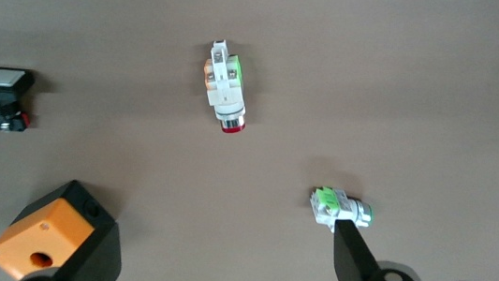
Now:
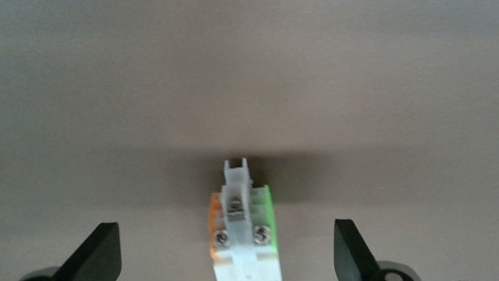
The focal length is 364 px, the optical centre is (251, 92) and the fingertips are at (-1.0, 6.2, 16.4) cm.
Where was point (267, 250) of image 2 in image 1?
[235, 82]
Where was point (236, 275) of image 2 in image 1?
[218, 96]
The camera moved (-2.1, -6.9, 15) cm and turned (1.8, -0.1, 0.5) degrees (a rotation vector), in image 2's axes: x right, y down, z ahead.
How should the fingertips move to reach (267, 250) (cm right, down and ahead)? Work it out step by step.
In image 1: (235, 82)
Lens distortion: small
Without the rotation = (235, 82) rotated by (-1.8, 0.1, -0.5) degrees = (236, 94)
Parallax in y = 94 - 250 = -156 px
Pixels from centre = 94 - 92 = 2 px
Depth = (focal length * move down - pixels from centre * move ahead) / parallax = (364 * (-6.9) - 2 * 15) / (-156) = (-2511.6 - 30) / (-156) = -2541.6 / (-156) = 16.3 cm
Right of the camera = (x - centre x) * depth / focal length = (267 - 251) * 16.3 / 364 = 0.7 cm
Down from the camera = (y - centre y) * depth / focal length = (250 - 92) * 16.3 / 364 = 7.1 cm
From the fingertips = (right, down, depth) - fingertips = (0.7, 7.1, 16.3) - (-1.0, 6.2, 16.4) = (1.7, 0.9, -0.1) cm
If I closed now, would that point be between the fingertips? yes
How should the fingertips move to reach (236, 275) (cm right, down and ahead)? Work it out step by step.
In image 1: (218, 96)
Lens distortion: small
Without the rotation = (218, 96) rotated by (-1.8, 0.1, -0.5) degrees = (219, 108)
Parallax in y = 108 - 275 = -167 px
Pixels from centre = 108 - 92 = 16 px
Depth = (focal length * move down - pixels from centre * move ahead) / parallax = (364 * (-6.9) - 16 * 15) / (-167) = (-2511.6 - 240) / (-167) = -2751.6 / (-167) = 16.5 cm
Right of the camera = (x - centre x) * depth / focal length = (236 - 251) * 16.5 / 364 = -0.7 cm
Down from the camera = (y - centre y) * depth / focal length = (275 - 92) * 16.5 / 364 = 8.3 cm
From the fingertips = (right, down, depth) - fingertips = (-0.7, 8.3, 16.5) - (-1.0, 6.2, 16.4) = (0.3, 2.1, 0.1) cm
If I closed now, would that point be between the fingertips? no
